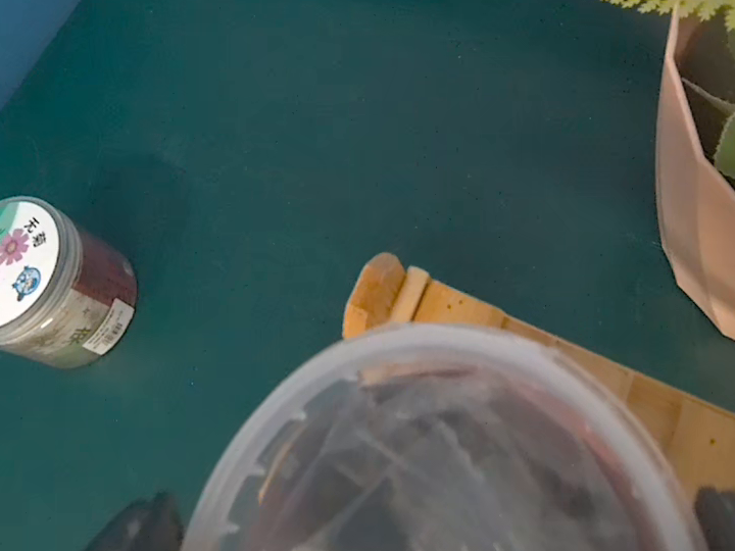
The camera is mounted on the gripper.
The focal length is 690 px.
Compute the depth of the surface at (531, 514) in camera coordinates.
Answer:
Approx. 8.9 cm
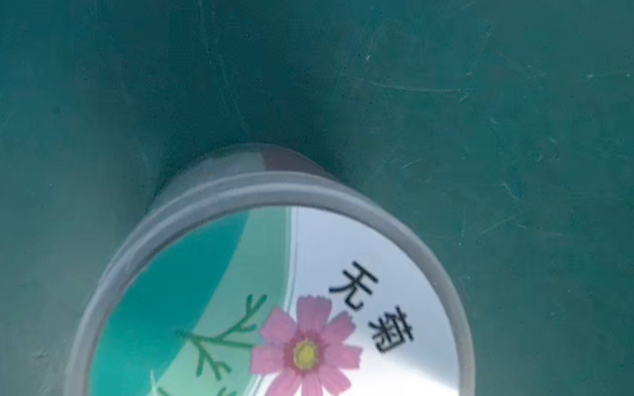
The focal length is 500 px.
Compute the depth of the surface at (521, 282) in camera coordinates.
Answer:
Approx. 21.0 cm
